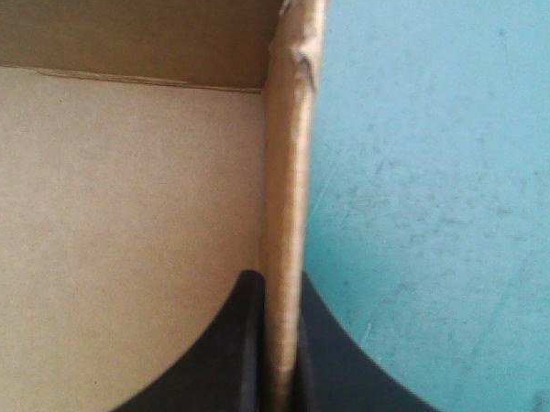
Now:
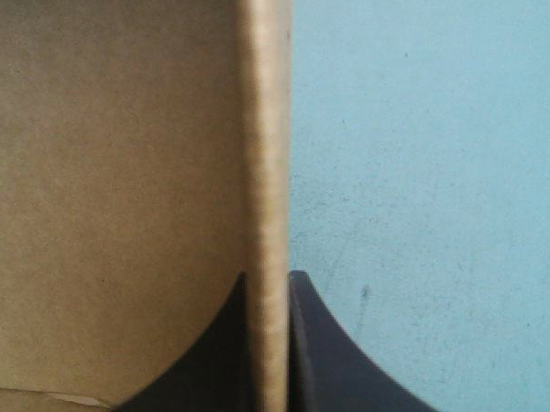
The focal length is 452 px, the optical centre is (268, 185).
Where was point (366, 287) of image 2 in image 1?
[543, 398]
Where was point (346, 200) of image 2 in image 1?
[508, 209]
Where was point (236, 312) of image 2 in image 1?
on the gripper
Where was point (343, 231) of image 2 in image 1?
[499, 278]
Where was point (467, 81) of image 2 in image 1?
out of view
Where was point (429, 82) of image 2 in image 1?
out of view
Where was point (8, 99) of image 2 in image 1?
out of view
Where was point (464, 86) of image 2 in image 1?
out of view
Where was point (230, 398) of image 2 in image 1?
on the gripper
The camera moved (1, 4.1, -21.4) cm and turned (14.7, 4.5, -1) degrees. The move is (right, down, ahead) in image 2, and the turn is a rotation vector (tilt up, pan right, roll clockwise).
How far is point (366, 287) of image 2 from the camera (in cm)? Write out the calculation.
In image 1: (543, 398)
Lens distortion: small
With the camera's turn undone = (543, 398) rotated by (-14.7, -4.5, 1) degrees = (534, 553)
Parallax in y = 553 - 287 = 266 px
Pixels from centre = 553 - 185 = 368 px
Depth = (focal length * move down - pixels from centre * move ahead) / parallax = (452 * 4.1 - 368 * (-21.4)) / 266 = (1853.2 - (-7875.2)) / 266 = 9728.4 / 266 = 36.6 cm
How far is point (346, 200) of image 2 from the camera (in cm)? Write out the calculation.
In image 1: (508, 209)
Lens distortion: small
With the camera's turn undone = (508, 209) rotated by (-14.7, -4.5, 1) degrees = (473, 330)
Parallax in y = 330 - 200 = 130 px
Pixels from centre = 330 - 185 = 145 px
Depth = (focal length * move down - pixels from centre * move ahead) / parallax = (452 * 4.1 - 145 * (-21.4)) / 130 = (1853.2 - (-3103)) / 130 = 4956.2 / 130 = 38.1 cm
